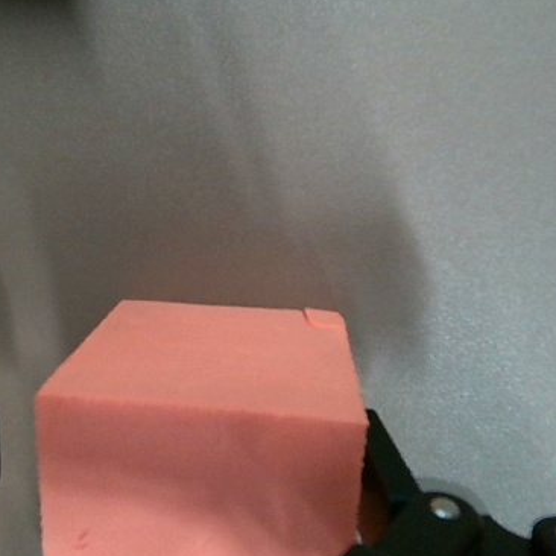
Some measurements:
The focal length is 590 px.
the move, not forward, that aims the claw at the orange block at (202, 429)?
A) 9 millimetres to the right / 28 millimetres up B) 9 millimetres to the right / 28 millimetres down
A) 9 millimetres to the right / 28 millimetres up
